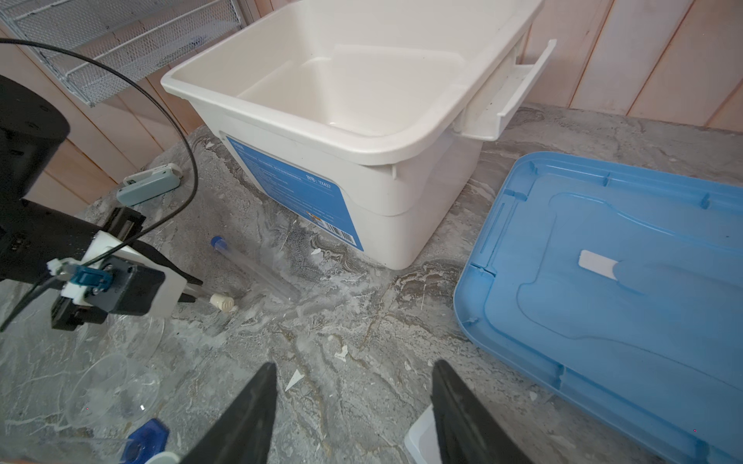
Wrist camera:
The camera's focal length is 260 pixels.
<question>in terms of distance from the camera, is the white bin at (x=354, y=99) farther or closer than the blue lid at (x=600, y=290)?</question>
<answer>Farther</answer>
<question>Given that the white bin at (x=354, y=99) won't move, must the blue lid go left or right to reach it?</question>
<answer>Left</answer>
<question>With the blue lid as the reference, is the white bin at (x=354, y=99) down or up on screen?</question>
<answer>Up</answer>
